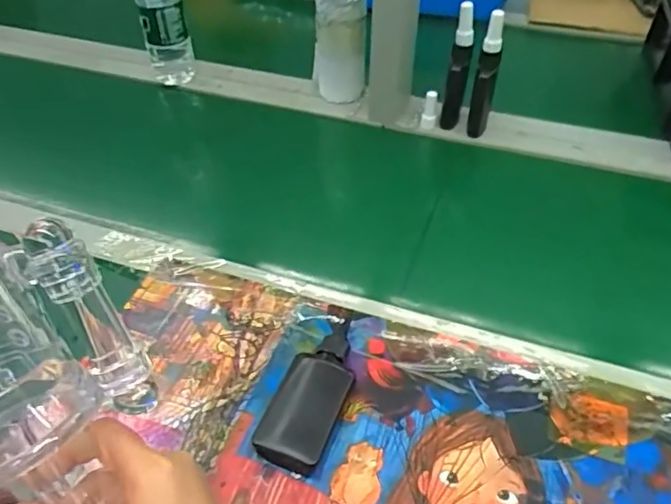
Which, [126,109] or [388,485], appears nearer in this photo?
[388,485]

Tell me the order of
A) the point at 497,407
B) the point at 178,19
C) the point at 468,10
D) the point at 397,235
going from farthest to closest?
1. the point at 397,235
2. the point at 178,19
3. the point at 468,10
4. the point at 497,407

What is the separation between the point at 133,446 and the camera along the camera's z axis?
0.267 meters

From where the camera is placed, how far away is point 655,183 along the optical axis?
66.5cm

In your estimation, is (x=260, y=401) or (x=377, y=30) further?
(x=377, y=30)

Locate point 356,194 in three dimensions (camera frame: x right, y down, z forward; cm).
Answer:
(3.3, -9.2, 87.8)

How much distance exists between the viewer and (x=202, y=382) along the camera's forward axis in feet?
1.539

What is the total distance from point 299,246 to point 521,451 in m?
0.608

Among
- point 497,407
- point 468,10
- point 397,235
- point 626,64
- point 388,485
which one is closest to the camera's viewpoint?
point 388,485

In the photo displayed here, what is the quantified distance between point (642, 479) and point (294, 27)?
0.987 meters

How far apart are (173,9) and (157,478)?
67.8 cm

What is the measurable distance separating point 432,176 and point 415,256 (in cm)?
14.4

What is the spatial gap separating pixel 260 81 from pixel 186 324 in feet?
1.497

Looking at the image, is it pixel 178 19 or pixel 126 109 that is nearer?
pixel 178 19

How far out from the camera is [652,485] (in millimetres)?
407

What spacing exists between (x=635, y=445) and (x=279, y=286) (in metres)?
0.334

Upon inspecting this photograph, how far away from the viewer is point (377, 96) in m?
0.744

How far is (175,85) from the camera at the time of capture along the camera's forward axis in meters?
0.832

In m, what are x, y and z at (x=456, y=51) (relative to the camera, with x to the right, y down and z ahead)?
(0.148, -0.246, 0.671)

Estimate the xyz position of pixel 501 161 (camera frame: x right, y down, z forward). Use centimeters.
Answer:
(22.2, -12.1, 73.4)

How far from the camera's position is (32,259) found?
0.226 m

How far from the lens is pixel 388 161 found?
0.805m

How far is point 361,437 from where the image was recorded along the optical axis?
43.5 cm
